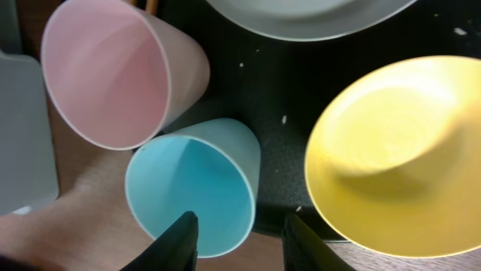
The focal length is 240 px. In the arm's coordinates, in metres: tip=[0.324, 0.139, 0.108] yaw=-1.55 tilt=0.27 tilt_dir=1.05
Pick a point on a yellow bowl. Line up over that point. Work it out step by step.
Yellow bowl: at (393, 168)
Going straight down, the gripper lands at: (254, 183)
Gap right in the picture ~ 0.092 m
Gap up in the picture ~ -0.015 m, ignoring height (the point only appears above the landing spot because of the viewpoint)
Picture right, in the arm's axes = (cos(yaw), sin(yaw)) = (cos(-1.55), sin(-1.55)) = (0.021, -1.000)
Picture up, in the arm's axes = (-sin(yaw), cos(yaw)) = (1.000, 0.021)
Move = gap right * picture right + gap up * picture up = 0.092 * (0.021, -1.000) + (-0.015) * (1.000, 0.021) = (-0.013, -0.092) m
Target = tip + move = (0.324, 0.139) + (-0.013, -0.092) = (0.311, 0.047) m
Distance to move = sqrt((-0.013)**2 + (-0.092)**2) = 0.093 m
Lined up already (within 0.02 m)? 0.093 >= 0.02, so no
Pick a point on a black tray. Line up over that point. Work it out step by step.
Black tray: at (278, 78)
Going straight down, the gripper lands at: (254, 183)
Gap right in the picture ~ 0.004 m
Gap up in the picture ~ 0.049 m
Picture right, in the arm's axes = (cos(yaw), sin(yaw)) = (cos(-1.55), sin(-1.55)) = (0.021, -1.000)
Picture up, in the arm's axes = (-sin(yaw), cos(yaw)) = (1.000, 0.021)
Move = gap right * picture right + gap up * picture up = 0.004 * (0.021, -1.000) + 0.049 * (1.000, 0.021) = (0.049, -0.003) m
Target = tip + move = (0.324, 0.139) + (0.049, -0.003) = (0.373, 0.136) m
Distance to move = sqrt(0.049**2 + (-0.003)**2) = 0.049 m
Lined up already (within 0.02 m)? 0.049 >= 0.02, so no
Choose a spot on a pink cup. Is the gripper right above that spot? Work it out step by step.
Pink cup: at (125, 66)
Going straight down, the gripper lands at: (254, 183)
Gap right in the picture ~ -0.097 m
Gap up in the picture ~ 0.058 m
Picture right, in the arm's axes = (cos(yaw), sin(yaw)) = (cos(-1.55), sin(-1.55)) = (0.021, -1.000)
Picture up, in the arm's axes = (-sin(yaw), cos(yaw)) = (1.000, 0.021)
Move = gap right * picture right + gap up * picture up = -0.097 * (0.021, -1.000) + 0.058 * (1.000, 0.021) = (0.056, 0.098) m
Target = tip + move = (0.324, 0.139) + (0.056, 0.098) = (0.380, 0.237) m
Distance to move = sqrt(0.056**2 + 0.098**2) = 0.113 m
Lined up (within 0.02 m)? 0.113 >= 0.02, so no
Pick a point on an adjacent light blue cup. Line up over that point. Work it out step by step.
Adjacent light blue cup: at (194, 168)
Going straight down, the gripper lands at: (254, 183)
Gap right in the picture ~ -0.056 m
Gap up in the picture ~ -0.020 m, ignoring height (the point only appears above the landing spot because of the viewpoint)
Picture right, in the arm's axes = (cos(yaw), sin(yaw)) = (cos(-1.55), sin(-1.55)) = (0.021, -1.000)
Picture up, in the arm's axes = (-sin(yaw), cos(yaw)) = (1.000, 0.021)
Move = gap right * picture right + gap up * picture up = -0.056 * (0.021, -1.000) + (-0.020) * (1.000, 0.021) = (-0.021, 0.056) m
Target = tip + move = (0.324, 0.139) + (-0.021, 0.056) = (0.303, 0.195) m
Distance to move = sqrt((-0.021)**2 + 0.056**2) = 0.060 m
Lined up already (within 0.02 m)? 0.060 >= 0.02, so no
